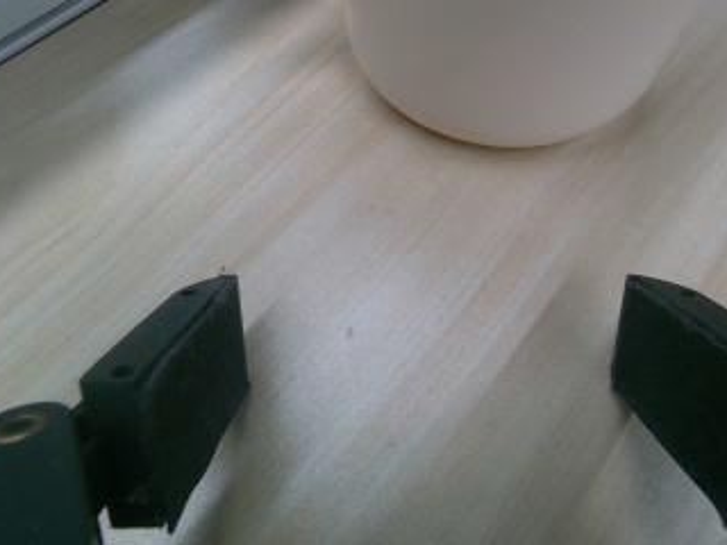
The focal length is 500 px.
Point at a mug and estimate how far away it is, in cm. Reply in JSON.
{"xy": [516, 62], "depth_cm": 10.6}
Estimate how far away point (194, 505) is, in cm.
9.6
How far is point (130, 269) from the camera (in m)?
0.118
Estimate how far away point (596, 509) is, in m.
0.096
